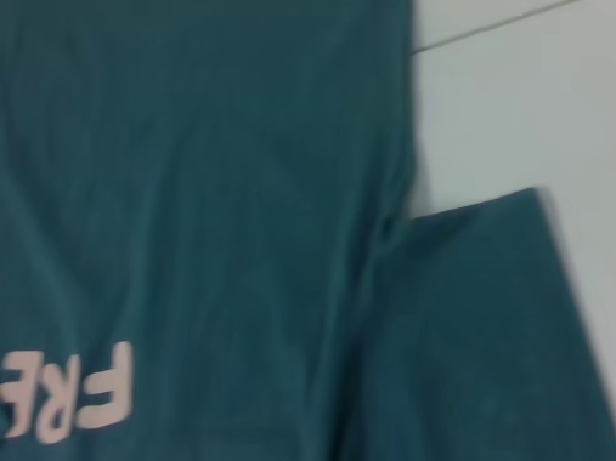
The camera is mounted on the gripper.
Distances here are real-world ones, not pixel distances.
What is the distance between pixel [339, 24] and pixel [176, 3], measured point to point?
The vector from pixel [339, 24] to pixel [176, 3] has a length of 14.9 cm.
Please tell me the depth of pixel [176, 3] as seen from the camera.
Pixel [176, 3] appears at a camera distance of 54.9 cm.
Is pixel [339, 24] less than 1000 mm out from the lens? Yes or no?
yes
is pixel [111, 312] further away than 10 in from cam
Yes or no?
yes
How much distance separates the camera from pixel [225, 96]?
Along the camera's viewing axis, pixel [225, 96] is 48.7 cm out.
